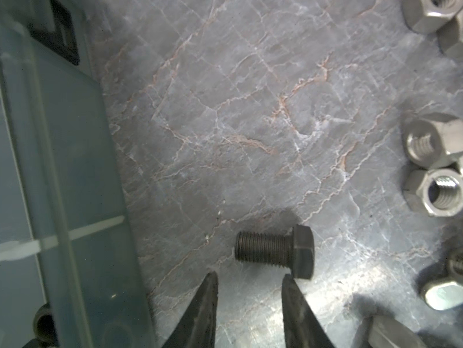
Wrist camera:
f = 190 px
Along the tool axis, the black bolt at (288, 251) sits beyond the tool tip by 0.9 cm.
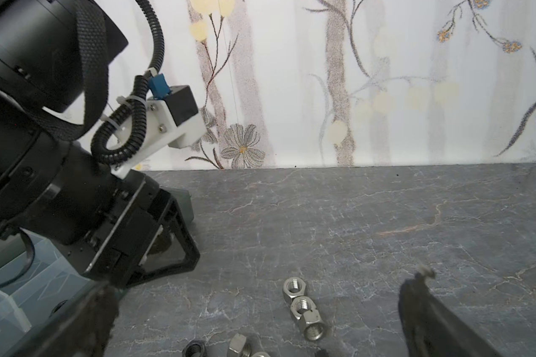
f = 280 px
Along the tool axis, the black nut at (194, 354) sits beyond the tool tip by 9.8 cm.
